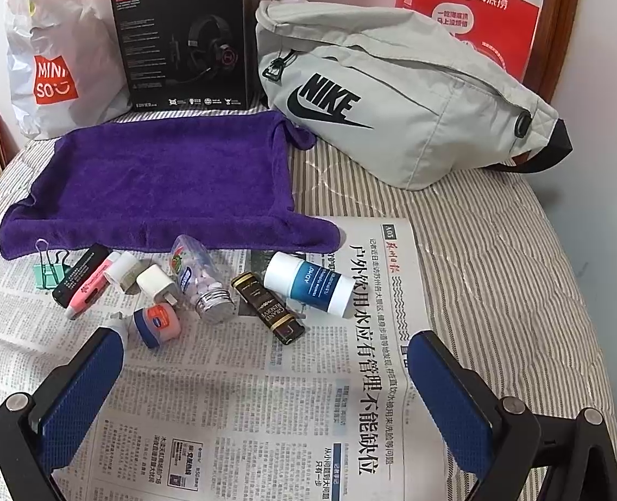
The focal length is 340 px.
From the look of it, the spot at (x=324, y=435) is 0.23m from the camera.
From the look of it, the spot at (x=429, y=21) is 0.32m from the camera.
From the look of it, the spot at (x=293, y=335) is 0.27m from the camera.
From the look of it, the spot at (x=165, y=152) is 0.43m from the camera.
From the look of it, the spot at (x=251, y=52) is 0.46m from the camera.
From the look of it, the spot at (x=252, y=148) is 0.44m from the camera.
From the viewpoint of this photo, the spot at (x=435, y=296) is 0.32m away.
